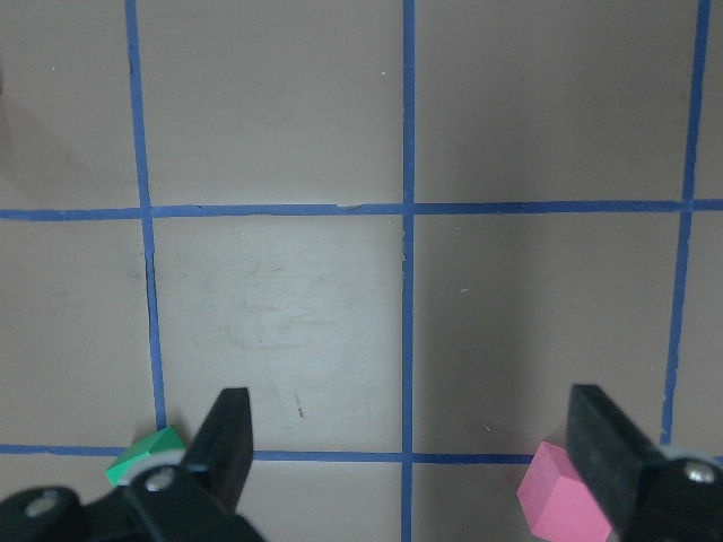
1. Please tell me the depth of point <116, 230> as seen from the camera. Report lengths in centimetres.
about 49.0 centimetres
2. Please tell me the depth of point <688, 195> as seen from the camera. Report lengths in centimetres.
about 45.6 centimetres
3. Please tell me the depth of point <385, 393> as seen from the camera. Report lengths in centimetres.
about 50.0 centimetres
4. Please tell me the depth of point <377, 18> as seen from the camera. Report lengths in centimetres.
about 44.8 centimetres
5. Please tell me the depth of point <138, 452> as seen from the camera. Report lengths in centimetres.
about 48.5 centimetres
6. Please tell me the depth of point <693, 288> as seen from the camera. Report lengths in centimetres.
about 46.8 centimetres
